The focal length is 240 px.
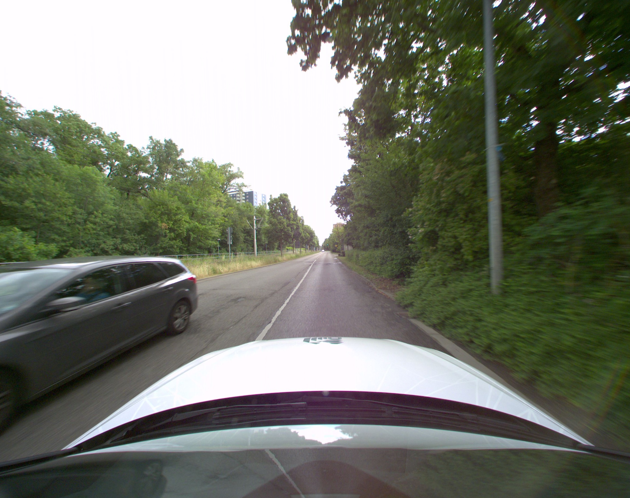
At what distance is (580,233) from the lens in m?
2.76

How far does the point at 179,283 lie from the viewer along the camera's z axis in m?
4.55

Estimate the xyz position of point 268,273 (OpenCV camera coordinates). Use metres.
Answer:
(-3.36, 1.70, 15.71)

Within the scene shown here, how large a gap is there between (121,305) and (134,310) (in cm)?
23

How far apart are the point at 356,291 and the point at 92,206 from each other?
113ft

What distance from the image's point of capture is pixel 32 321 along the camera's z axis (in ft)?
7.50

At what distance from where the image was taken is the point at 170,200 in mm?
32917

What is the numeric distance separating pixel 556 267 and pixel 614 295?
3.03ft

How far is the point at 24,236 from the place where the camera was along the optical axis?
69.9 ft

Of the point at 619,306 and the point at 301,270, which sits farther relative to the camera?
the point at 301,270

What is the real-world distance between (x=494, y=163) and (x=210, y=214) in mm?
42122

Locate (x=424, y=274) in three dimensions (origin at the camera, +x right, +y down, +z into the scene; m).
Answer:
(2.60, 0.65, 5.82)

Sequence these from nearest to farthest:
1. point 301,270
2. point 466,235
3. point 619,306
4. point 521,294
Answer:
point 619,306
point 521,294
point 466,235
point 301,270

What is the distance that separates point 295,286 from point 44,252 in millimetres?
26552

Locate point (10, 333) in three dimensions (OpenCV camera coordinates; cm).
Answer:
(-276, 76, 211)

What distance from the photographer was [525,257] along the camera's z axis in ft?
12.3

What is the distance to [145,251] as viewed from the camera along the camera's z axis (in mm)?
30746

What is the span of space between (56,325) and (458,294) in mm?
5714

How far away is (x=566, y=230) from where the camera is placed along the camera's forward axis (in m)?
2.88

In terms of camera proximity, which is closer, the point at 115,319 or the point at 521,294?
the point at 115,319

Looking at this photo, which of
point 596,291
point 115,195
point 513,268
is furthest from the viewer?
point 115,195

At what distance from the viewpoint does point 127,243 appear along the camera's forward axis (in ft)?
98.3

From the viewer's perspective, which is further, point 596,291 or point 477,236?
point 477,236
